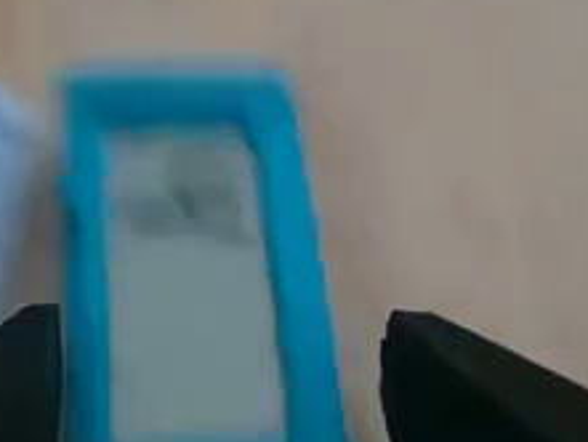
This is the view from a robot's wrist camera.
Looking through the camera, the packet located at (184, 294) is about 11.6 centimeters away.
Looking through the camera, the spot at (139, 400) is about 10.8 centimeters away.
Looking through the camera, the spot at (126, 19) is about 14.9 centimeters away.
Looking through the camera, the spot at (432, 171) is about 14.4 centimeters away.
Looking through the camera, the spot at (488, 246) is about 13.9 centimeters away.
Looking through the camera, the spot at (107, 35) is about 14.7 centimeters away.
